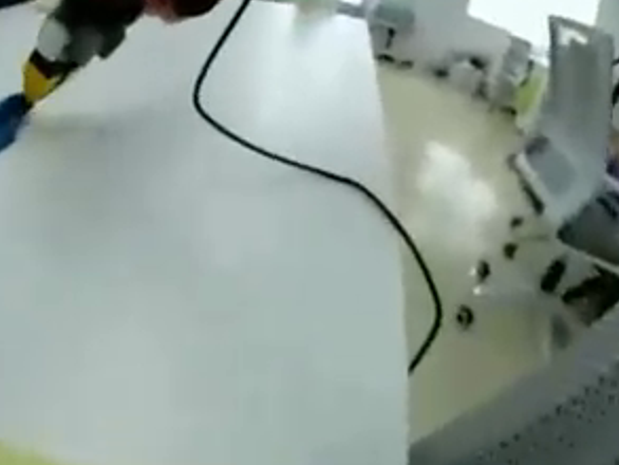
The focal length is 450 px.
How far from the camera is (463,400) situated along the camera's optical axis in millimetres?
1231

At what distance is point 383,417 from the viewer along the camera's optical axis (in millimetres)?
155

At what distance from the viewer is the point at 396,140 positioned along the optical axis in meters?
2.89

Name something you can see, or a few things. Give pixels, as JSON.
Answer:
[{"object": "black cable", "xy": [307, 168]}]

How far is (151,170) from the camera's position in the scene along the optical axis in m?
0.27

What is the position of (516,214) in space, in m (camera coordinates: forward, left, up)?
(2.406, -1.196, 0.139)

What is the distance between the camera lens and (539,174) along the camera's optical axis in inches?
46.39

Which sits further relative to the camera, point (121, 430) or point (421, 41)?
point (421, 41)

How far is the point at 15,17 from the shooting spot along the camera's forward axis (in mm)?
873

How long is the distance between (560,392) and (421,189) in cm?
232.5

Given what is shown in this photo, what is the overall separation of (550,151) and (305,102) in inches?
42.06

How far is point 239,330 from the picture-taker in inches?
6.91

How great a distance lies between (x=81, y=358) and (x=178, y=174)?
153 mm

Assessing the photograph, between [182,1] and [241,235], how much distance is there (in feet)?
0.54

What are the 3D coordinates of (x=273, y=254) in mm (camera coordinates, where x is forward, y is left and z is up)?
(223, 18, -11)

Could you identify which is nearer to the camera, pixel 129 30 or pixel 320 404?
pixel 320 404

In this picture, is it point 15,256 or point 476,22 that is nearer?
point 15,256

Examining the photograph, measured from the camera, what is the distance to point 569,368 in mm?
113
